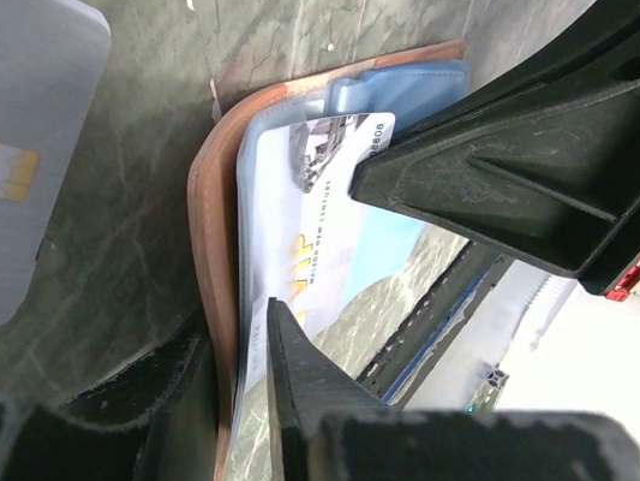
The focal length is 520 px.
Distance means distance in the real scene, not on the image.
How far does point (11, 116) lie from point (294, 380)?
0.198 feet

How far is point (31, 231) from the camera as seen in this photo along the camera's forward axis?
0.083 m

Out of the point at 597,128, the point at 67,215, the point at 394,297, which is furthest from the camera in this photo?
the point at 394,297

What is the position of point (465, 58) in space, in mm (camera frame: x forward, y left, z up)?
(226, -61, 77)

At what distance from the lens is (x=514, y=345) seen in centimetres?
86.6

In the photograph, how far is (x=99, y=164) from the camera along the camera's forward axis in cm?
10.2

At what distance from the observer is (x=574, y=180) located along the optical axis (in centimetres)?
17.3

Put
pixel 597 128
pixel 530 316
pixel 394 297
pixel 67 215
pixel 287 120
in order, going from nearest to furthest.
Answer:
pixel 67 215
pixel 287 120
pixel 597 128
pixel 394 297
pixel 530 316

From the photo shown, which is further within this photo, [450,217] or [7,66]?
[450,217]

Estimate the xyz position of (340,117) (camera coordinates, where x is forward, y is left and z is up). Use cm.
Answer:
(15.0, -0.5, 3.5)

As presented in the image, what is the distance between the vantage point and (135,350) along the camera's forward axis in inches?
5.34

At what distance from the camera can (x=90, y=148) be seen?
9.9 centimetres

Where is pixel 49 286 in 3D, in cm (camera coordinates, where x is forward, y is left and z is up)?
(10.4, 5.7, -1.0)

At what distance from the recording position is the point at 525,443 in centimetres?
3.4

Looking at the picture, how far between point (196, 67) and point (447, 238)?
23.4 cm

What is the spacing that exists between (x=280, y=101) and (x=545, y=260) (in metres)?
0.103

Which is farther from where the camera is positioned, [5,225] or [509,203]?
[509,203]

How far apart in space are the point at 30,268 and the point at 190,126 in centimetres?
4.9

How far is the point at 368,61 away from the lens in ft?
0.538

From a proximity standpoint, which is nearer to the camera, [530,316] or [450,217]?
[450,217]

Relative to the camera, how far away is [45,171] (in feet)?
0.264

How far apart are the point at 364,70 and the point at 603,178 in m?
0.082

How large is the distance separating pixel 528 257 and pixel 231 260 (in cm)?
10.1
